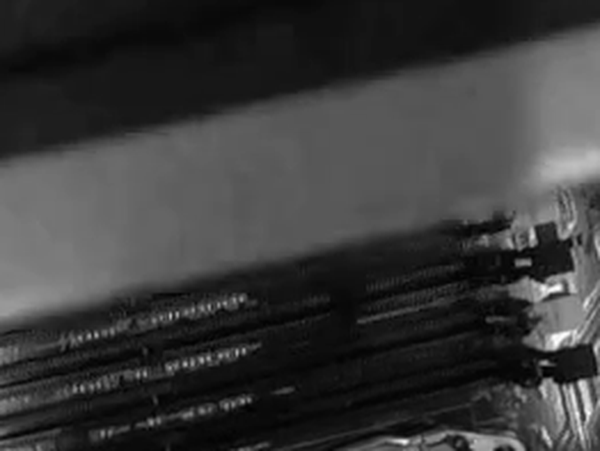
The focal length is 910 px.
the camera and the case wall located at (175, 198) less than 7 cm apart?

yes

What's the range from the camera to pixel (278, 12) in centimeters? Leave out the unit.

3.8

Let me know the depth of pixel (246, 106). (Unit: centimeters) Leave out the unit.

3.8

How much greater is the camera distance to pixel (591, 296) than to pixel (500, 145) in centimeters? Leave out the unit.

15.8

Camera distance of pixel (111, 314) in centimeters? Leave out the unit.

18.5

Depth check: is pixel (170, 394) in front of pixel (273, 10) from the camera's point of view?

no

